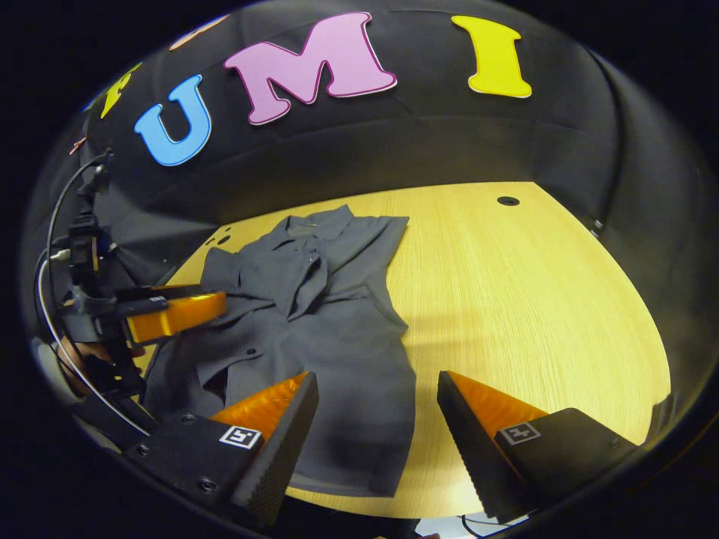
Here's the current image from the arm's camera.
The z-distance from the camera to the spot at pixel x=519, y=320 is 23.8 cm.
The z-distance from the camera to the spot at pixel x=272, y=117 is 44.2 cm.
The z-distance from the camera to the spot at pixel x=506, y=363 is 20.1 cm.
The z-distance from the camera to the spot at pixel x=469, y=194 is 54.2 cm.
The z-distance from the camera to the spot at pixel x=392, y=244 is 40.8 cm.
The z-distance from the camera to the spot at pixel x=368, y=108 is 42.9 cm.
